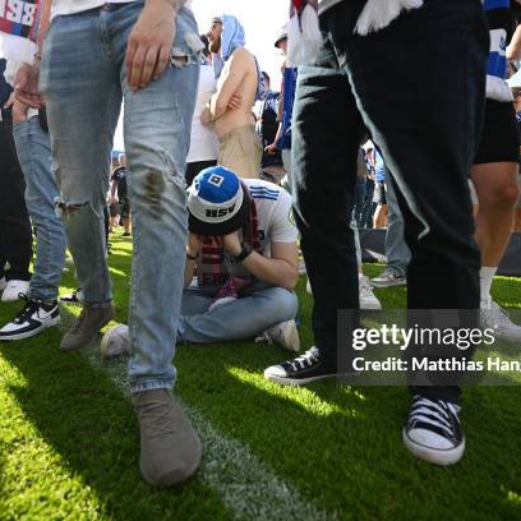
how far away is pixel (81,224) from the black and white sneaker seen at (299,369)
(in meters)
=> About 0.87 m.
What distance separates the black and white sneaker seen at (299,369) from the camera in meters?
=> The black and white sneaker seen at (299,369) sits about 1.68 m away.
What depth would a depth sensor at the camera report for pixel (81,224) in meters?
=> Roughly 1.69 m.
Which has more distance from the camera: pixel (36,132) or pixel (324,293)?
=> Pixel (36,132) is the farther one.
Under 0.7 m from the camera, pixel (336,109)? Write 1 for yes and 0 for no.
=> 0
